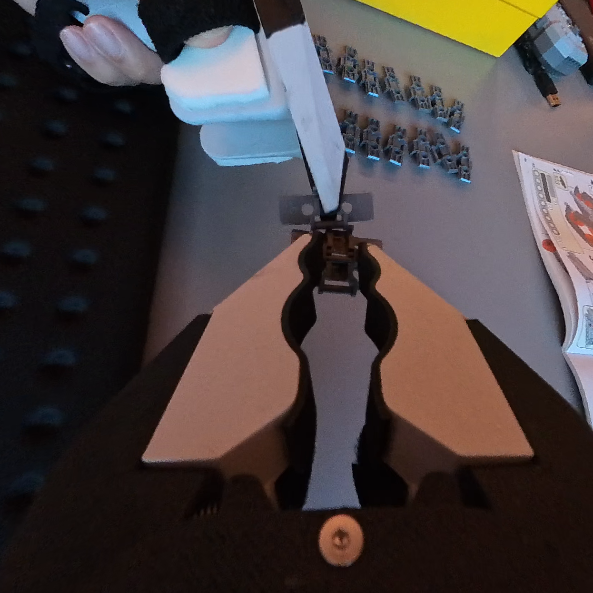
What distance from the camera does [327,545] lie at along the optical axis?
0.05 metres

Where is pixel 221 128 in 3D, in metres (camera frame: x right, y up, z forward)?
(-0.033, 0.079, 0.181)

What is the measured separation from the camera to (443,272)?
0.823 feet

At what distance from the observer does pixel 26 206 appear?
178mm

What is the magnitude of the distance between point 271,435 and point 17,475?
123mm

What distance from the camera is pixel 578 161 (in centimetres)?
34.2

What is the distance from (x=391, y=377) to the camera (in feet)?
0.26

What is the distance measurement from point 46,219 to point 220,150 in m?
0.08

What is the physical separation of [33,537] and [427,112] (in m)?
0.33

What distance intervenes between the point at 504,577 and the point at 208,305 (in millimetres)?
175

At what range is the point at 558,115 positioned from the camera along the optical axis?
0.36m

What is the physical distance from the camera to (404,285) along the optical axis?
0.10 m

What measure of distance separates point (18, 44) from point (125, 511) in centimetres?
23.6

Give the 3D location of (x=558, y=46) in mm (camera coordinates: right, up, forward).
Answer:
(270, 258, 344)

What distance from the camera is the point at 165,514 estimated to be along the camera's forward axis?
6.2cm

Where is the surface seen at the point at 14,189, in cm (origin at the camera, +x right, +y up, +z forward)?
(-11.7, 4.7, 17.9)

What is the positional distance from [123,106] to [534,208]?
0.30 metres

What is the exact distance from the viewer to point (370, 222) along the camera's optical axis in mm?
249
